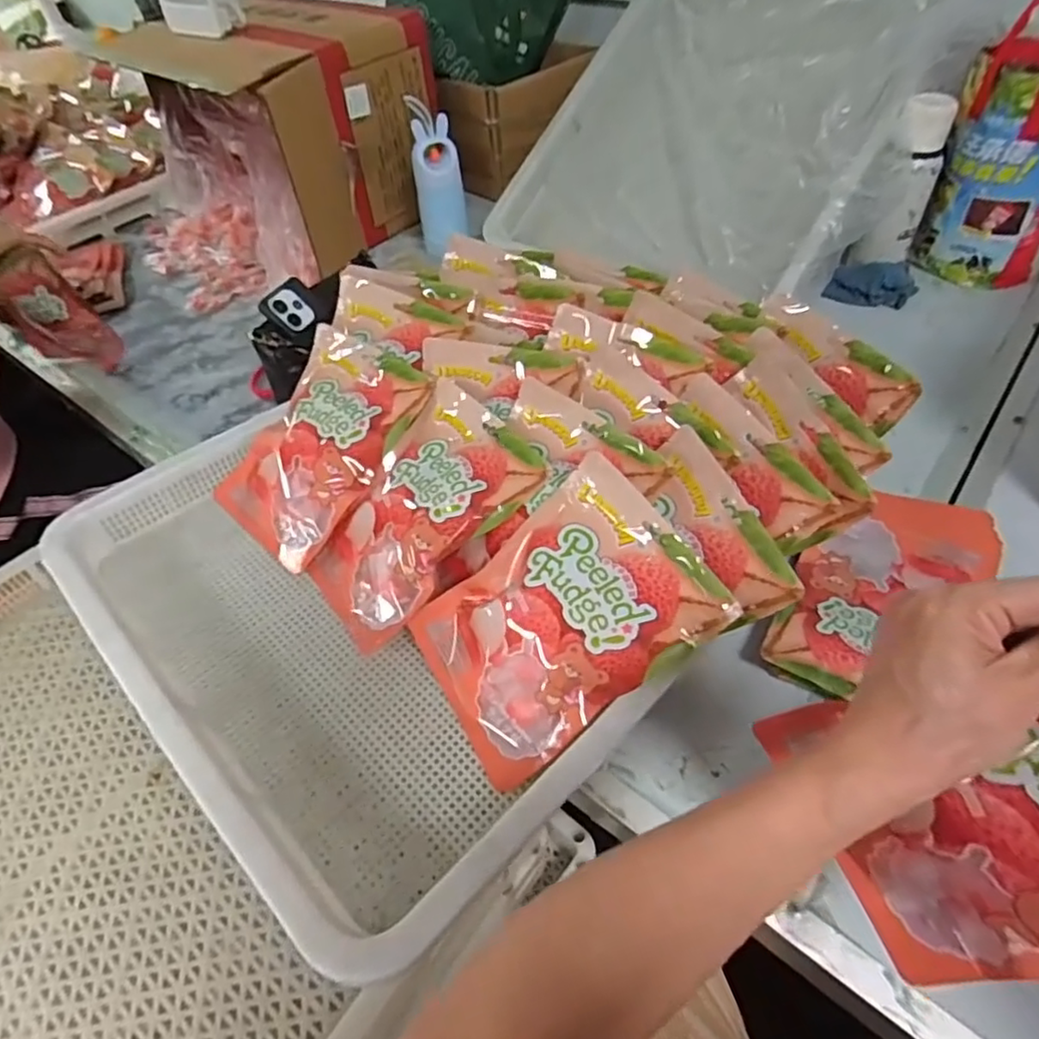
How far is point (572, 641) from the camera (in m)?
0.457
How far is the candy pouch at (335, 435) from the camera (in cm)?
61.9
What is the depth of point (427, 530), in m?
0.543
